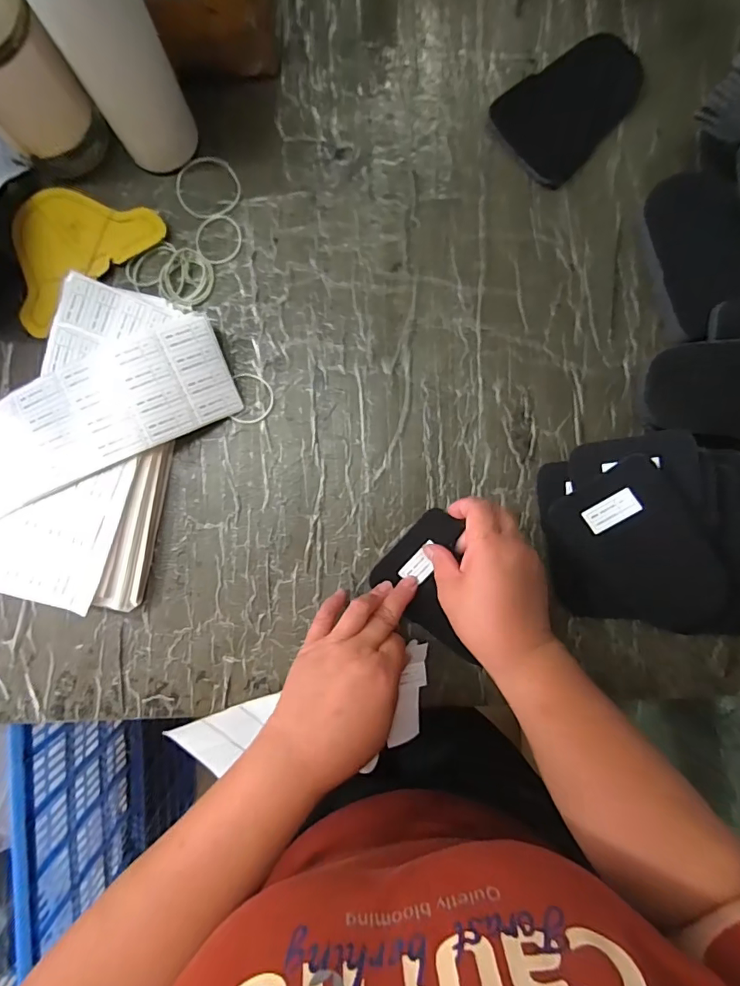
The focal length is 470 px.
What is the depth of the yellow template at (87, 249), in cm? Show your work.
Edges: (20, 324), (157, 212)
True span ≈ 15.1 cm
Span in pixels = √((157 - 20)² + (324 - 212)²) = 177 px
Depth = focal length · true span / span in pixels = 470 · 15.1 / 177 = 40.1 cm
